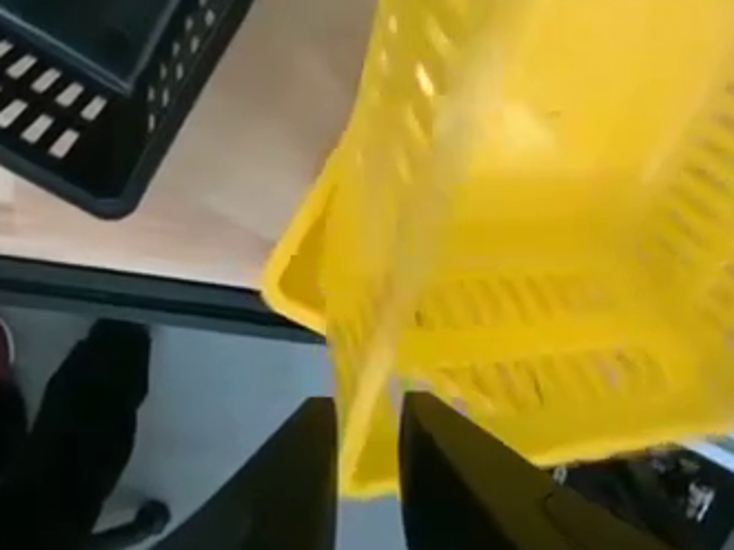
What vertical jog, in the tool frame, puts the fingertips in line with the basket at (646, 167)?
Should be 18 mm up.

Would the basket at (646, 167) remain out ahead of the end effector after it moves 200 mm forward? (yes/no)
no

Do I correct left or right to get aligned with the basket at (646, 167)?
Right, as far as I can tell.

